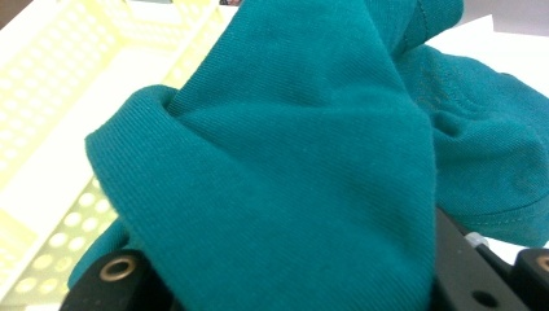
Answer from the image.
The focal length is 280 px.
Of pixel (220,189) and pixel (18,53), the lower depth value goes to pixel (220,189).
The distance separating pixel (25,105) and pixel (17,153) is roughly 5.5 cm.
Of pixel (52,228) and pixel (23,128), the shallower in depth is pixel (52,228).
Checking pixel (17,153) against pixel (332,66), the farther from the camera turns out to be pixel (17,153).
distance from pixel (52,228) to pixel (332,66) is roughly 20.2 cm
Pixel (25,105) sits 31.1 cm from the camera.
